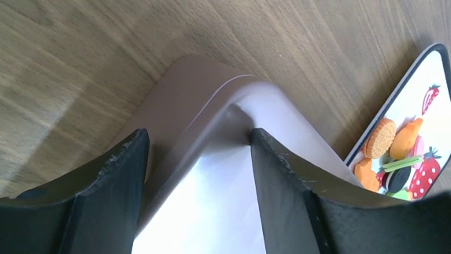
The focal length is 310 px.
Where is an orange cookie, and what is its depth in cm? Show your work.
Location: (382, 137)
Edge pixels: (369, 157), (393, 121)
Span in the image = √((393 − 369)² + (157 − 121)²) = 43 px
Physical span ≈ 4.8 cm
Depth = focal length × physical span ÷ span in the image = 310 × 4.8 ÷ 43 = 34.6 cm
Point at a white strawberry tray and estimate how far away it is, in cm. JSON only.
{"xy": [422, 94], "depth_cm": 37.8}
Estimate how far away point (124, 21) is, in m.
0.165
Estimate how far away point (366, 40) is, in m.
0.288
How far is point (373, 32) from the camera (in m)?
0.290
